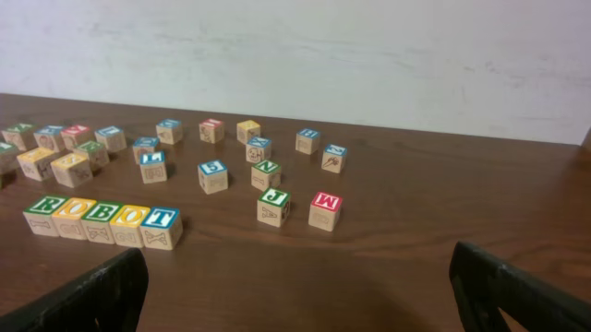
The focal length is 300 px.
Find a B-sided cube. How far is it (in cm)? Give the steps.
Position in the image: (161, 227)
Endpoints: (140, 226), (182, 229)
Span in the image = √((182 − 140)² + (229 − 226)²) = 42 px
True span ≈ 4.1 cm
Depth = focal length × true span ÷ span in the image = 300 × 4.1 ÷ 42 = 29.3 cm
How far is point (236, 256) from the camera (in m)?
0.308
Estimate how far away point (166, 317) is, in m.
0.249
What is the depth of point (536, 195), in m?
0.444
